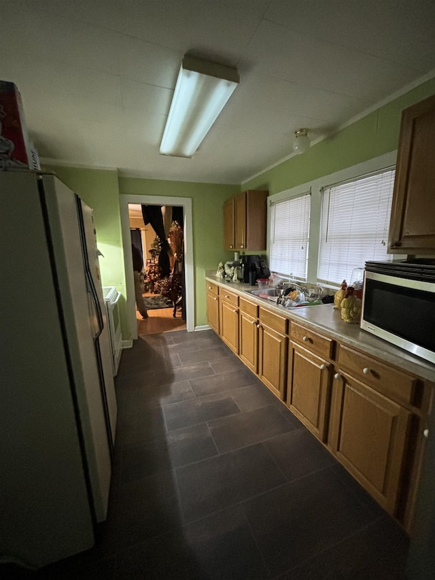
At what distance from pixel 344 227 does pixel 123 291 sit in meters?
2.85

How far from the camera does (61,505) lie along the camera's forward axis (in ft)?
3.40

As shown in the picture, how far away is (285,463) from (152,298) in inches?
208

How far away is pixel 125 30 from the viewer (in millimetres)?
1097

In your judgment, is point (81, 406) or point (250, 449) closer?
point (81, 406)

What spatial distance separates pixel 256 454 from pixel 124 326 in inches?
100

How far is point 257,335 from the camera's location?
7.56ft

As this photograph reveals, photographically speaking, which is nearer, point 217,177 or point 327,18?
point 327,18

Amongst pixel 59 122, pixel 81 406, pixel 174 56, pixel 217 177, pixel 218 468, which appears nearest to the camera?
pixel 81 406

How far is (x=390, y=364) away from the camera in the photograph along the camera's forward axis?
111 cm

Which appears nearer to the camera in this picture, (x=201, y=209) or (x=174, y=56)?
(x=174, y=56)

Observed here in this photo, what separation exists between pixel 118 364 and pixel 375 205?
309 cm

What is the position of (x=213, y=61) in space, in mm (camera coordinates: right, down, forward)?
(-21, -1274, 1292)

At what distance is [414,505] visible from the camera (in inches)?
41.2

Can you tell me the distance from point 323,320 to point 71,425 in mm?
1526

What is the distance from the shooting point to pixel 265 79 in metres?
1.43

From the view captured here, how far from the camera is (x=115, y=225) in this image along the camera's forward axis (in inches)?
123

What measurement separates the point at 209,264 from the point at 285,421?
103 inches

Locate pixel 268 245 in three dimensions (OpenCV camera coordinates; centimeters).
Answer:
(71, -63, 325)

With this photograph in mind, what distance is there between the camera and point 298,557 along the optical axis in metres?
1.09

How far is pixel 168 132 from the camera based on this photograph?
197cm

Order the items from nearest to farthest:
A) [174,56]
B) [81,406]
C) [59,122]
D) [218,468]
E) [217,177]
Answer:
[81,406]
[174,56]
[218,468]
[59,122]
[217,177]

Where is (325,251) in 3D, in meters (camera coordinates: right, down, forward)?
(1.07, -0.38, 2.29)
